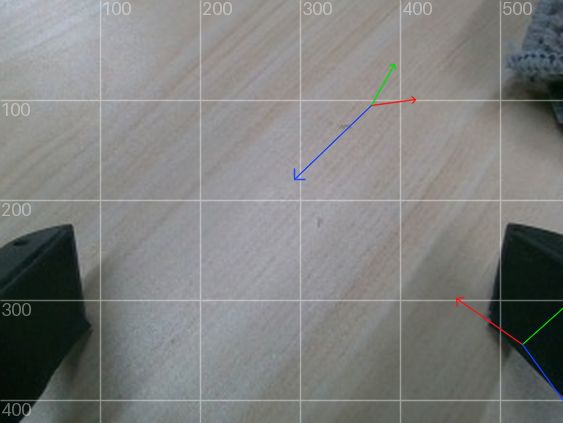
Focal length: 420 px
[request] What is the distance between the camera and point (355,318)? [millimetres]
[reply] Maybe 101 millimeters.
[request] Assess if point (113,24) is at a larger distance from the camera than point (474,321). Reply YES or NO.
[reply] YES
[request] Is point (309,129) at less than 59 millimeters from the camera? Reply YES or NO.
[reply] NO
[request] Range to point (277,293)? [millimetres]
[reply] About 102 millimeters from the camera.
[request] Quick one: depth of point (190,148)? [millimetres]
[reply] About 118 millimeters from the camera.
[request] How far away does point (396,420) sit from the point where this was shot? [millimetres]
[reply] Depth: 93 millimeters.
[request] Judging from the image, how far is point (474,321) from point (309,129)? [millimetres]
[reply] I'd say 66 millimeters.
